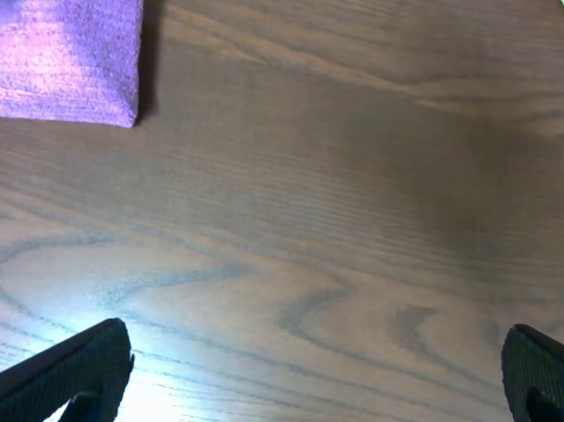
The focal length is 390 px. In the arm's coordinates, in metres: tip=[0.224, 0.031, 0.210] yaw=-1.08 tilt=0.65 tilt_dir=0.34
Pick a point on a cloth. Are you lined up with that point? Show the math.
Cloth: pixel (37, 57)
Where the gripper would land if it went straight down: (280, 311)
Gap right in the image ≈ -0.195 m
Gap up in the image ≈ 0.191 m
Image right, in the arm's axes = (cos(yaw), sin(yaw)) = (cos(-1.08), sin(-1.08)) = (0.471, -0.882)
Image up, in the arm's axes = (-sin(yaw), cos(yaw)) = (0.882, 0.471)
Move = gap right × image right + gap up × image up = -0.195 × (0.471, -0.882) + 0.191 × (0.882, 0.471) = (0.077, 0.262) m
Goal = tip + move = (0.224, 0.031) + (0.077, 0.262) = (0.301, 0.293) m
Distance to move = √(0.077² + 0.262²) = 0.273 m
Lined up (within 0.02 m)? 0.273 ≥ 0.02, so no
